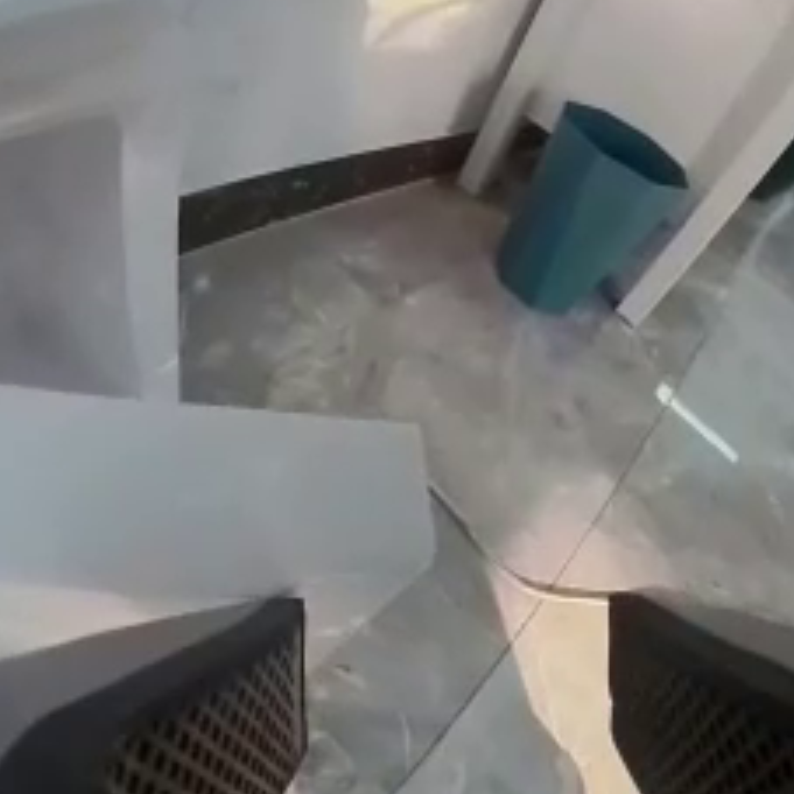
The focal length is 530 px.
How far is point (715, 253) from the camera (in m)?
1.39
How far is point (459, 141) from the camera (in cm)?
100.5
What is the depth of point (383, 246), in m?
0.82
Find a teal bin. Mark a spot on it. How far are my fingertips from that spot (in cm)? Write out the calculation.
Where the fingertips would meet: pixel (493, 592), depth ≈ 11.0 cm
Teal bin: pixel (596, 204), depth ≈ 71.1 cm
Ahead = object depth - fingertip depth = 71.1 - 11.0 = 60.1 cm
Right of the fingertips ≈ 18.7 cm
Down from the fingertips ≈ -25.7 cm
Straight-line distance = √(ahead² + right² + down²) = √(60.1² + 18.7² + (-25.7)²) = 68.0 cm
